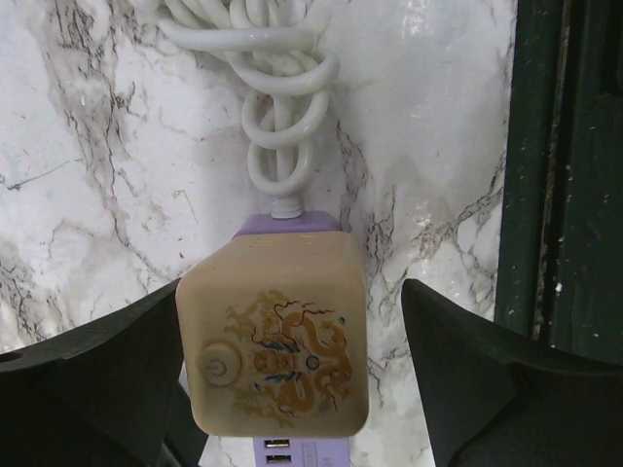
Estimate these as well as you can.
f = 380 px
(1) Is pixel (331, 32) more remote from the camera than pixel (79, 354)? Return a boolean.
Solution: true
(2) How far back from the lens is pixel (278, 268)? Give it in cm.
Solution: 10.9
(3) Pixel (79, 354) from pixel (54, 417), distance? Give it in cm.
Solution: 1.2
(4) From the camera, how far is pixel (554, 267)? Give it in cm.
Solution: 20.3
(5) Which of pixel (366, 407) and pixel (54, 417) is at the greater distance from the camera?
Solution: pixel (366, 407)
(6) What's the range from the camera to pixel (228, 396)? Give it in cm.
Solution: 11.5
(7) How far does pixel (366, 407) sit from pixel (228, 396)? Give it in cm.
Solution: 4.2
